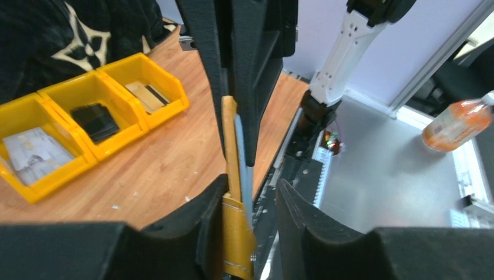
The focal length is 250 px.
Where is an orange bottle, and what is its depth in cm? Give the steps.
Position in the image: (461, 122)
Opposite edges: (448, 105), (471, 139)
Size in pixels = sqrt((471 - 448)**2 + (139 - 105)**2) = 41 px
Physical size ~ 12.4 cm
Depth = focal length * physical size / size in pixels = 250 * 12.4 / 41 = 75.6 cm
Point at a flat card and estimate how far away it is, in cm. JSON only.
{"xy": [147, 97], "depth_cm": 62.1}
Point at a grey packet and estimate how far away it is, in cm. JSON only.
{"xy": [32, 149], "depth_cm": 47.4}
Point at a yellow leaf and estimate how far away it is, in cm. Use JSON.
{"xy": [232, 146], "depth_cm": 11.4}
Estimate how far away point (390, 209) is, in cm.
59.5
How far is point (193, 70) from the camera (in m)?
0.73
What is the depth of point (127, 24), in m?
0.63
